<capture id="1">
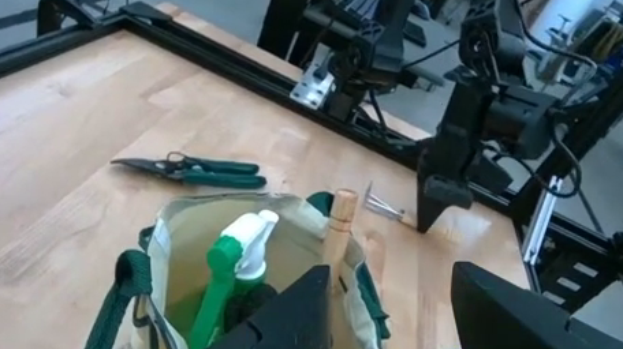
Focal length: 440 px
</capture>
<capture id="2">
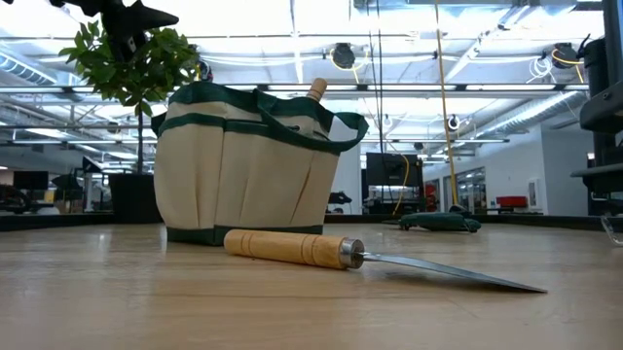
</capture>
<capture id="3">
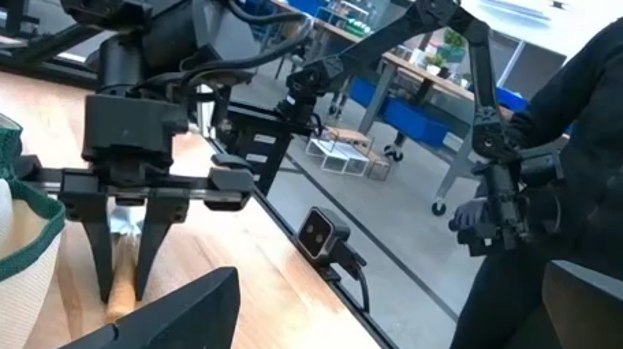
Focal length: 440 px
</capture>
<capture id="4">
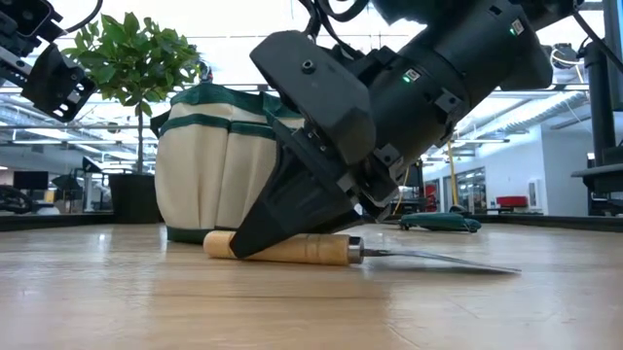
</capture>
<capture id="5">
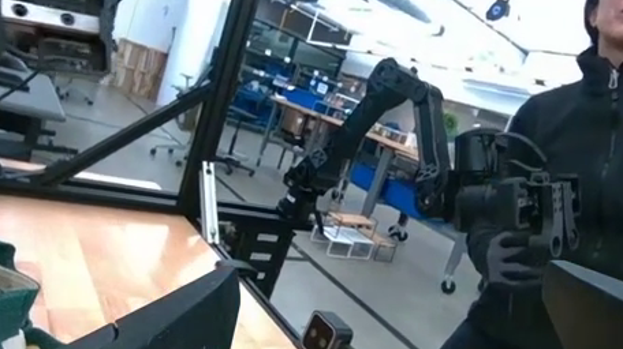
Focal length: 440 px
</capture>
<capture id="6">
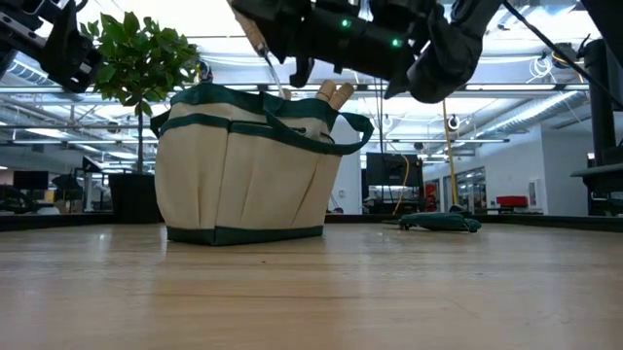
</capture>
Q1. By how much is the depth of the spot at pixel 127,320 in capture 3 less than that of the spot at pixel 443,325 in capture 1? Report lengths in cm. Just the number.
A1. 40.4

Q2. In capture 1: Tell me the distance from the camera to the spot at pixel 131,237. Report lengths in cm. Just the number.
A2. 41.9

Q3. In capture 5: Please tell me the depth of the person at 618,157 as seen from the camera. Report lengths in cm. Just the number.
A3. 57.5

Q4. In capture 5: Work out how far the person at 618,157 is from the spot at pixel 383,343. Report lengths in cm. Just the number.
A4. 202.9

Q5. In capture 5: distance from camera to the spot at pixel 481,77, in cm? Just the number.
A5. 473.6

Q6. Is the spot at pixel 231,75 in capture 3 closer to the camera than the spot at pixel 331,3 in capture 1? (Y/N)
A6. Y

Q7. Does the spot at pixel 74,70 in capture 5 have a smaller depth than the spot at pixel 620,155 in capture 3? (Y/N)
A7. Y

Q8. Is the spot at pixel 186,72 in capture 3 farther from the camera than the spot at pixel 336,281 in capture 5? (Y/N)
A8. N

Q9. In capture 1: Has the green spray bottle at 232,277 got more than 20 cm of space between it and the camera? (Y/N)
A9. Y

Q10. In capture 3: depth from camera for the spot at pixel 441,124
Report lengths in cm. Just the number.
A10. 346.2

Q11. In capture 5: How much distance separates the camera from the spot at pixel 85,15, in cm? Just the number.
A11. 25.5

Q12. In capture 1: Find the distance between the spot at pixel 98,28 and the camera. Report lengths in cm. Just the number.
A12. 66.8

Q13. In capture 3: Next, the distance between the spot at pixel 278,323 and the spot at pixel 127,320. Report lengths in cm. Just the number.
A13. 29.8

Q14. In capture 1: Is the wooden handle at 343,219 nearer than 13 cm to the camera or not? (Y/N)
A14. N

